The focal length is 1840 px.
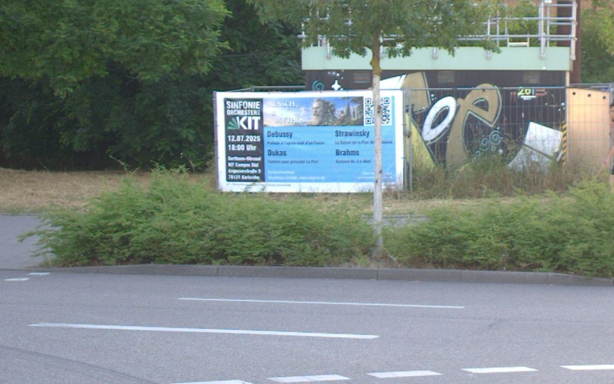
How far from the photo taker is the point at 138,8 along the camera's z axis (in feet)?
112

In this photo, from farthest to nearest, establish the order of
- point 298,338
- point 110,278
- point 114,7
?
point 114,7
point 110,278
point 298,338

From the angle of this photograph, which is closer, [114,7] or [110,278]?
[110,278]

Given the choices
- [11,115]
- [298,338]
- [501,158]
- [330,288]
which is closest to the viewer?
[298,338]

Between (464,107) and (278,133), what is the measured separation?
10.8 ft

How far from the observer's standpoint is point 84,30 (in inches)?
1330

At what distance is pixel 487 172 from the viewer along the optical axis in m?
31.5

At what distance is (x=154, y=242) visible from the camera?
22704 mm

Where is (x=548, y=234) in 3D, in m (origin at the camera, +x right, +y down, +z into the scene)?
(2.79, 0.49, 21.17)

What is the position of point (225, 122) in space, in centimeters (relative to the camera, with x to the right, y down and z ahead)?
(-177, -149, 4005)

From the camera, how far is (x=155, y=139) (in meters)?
40.3

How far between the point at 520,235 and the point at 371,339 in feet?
22.2

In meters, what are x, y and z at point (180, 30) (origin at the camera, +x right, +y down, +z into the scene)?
(-2.36, -2.97, 34.31)

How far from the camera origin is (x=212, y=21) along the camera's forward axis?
3468cm

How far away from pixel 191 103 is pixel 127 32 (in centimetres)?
594

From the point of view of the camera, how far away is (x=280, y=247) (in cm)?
2224

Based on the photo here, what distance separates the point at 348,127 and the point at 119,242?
31.1ft

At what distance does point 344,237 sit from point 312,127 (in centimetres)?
1009

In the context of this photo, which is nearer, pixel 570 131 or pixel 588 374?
pixel 588 374

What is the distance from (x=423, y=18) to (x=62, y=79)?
69.7ft

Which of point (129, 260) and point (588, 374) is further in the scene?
point (129, 260)

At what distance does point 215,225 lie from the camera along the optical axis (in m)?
22.6

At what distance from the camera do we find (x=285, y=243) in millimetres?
22132
